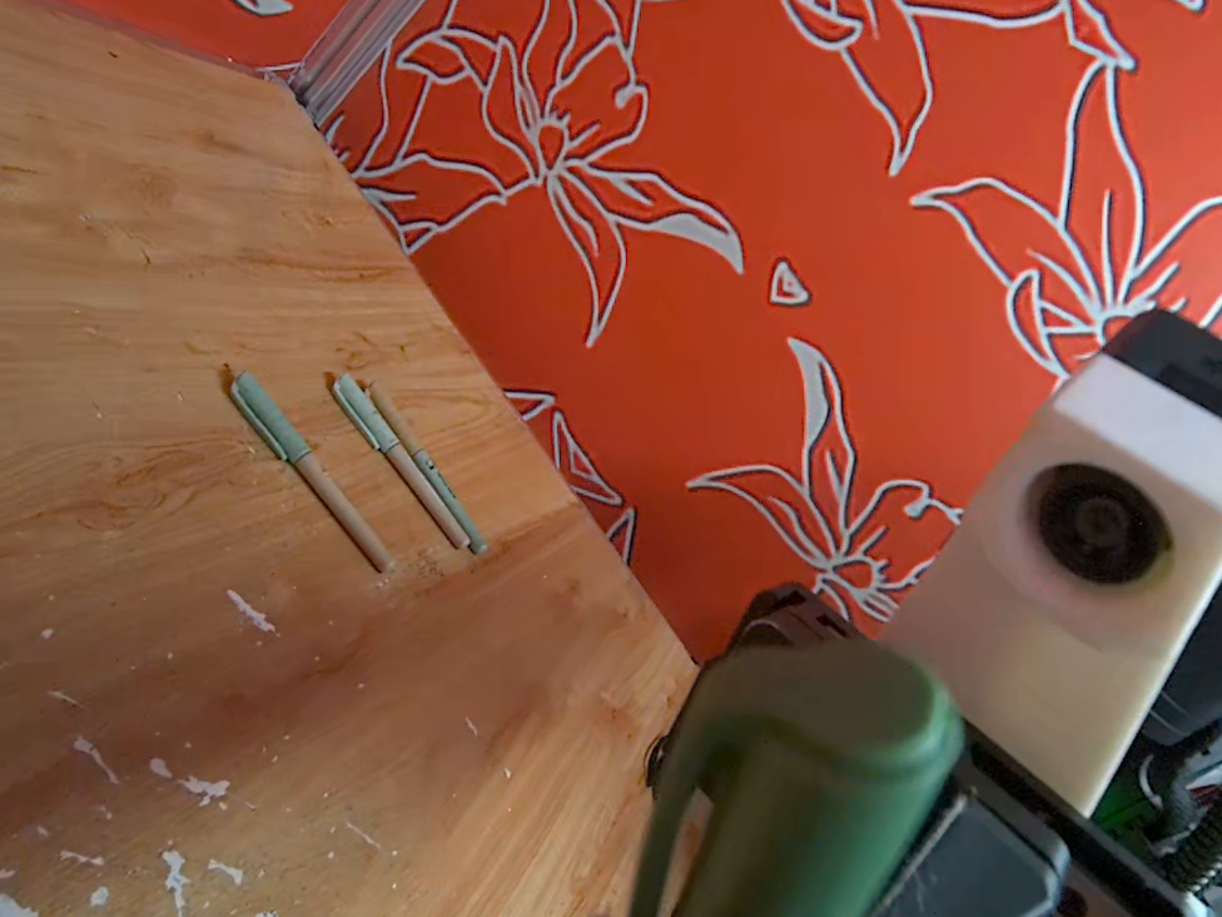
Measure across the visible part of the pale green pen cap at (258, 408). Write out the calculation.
True size ≈ 5.7 cm
Edges: (234, 379), (300, 458)
Size in the image = √((300 - 234)² + (458 - 379)²) = 103 px
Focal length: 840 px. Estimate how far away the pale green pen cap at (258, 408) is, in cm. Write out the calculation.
Depth = focal length · true size / size in the image = 840 · 5.7 / 103 = 46.5 cm
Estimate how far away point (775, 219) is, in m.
0.77
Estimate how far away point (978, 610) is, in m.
0.16
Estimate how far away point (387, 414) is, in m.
0.59
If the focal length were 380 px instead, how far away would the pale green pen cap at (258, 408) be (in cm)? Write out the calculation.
Depth = focal length · true size / size in the image = 380 · 5.7 / 103 = 21.0 cm
